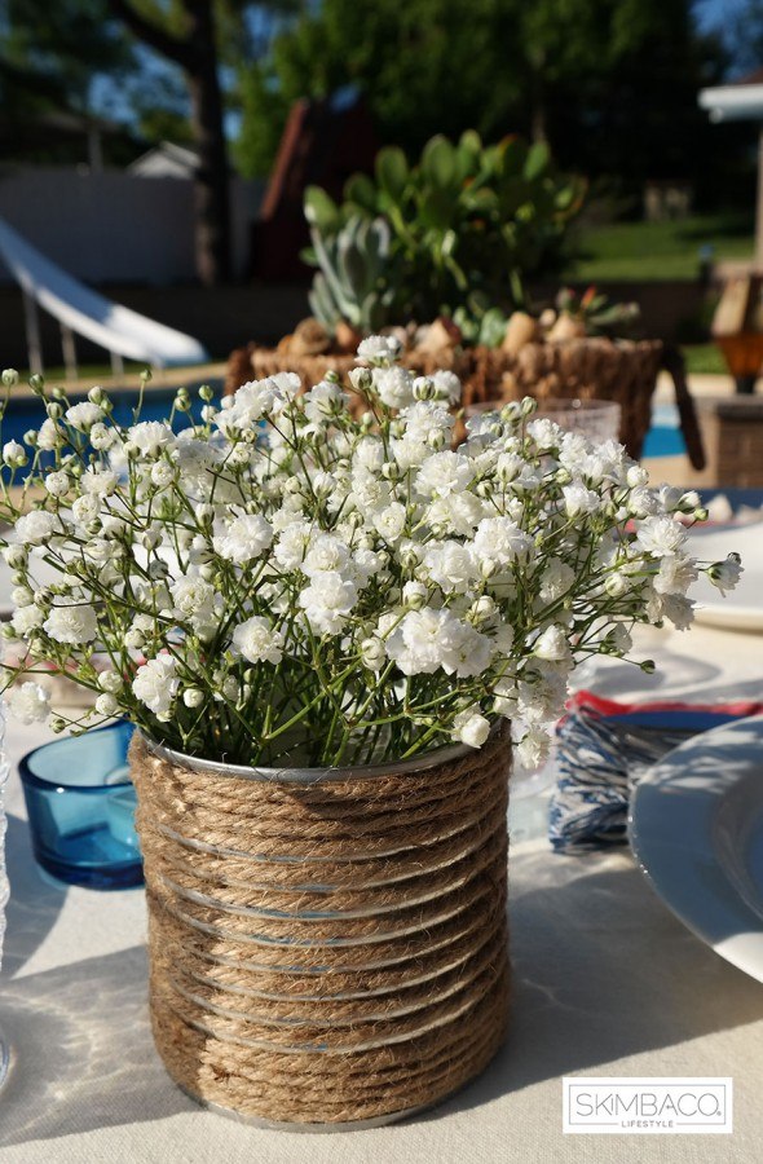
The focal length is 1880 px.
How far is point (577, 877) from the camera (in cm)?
75.4
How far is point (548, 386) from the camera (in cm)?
110.9
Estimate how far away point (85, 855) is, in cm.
75.6
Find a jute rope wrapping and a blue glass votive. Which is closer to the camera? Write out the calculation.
Jute rope wrapping: at (325, 930), depth ≈ 62.7 cm
Blue glass votive: at (84, 808), depth ≈ 75.7 cm
Compare the depths: 62.7 < 75.7
Closer to the camera: jute rope wrapping
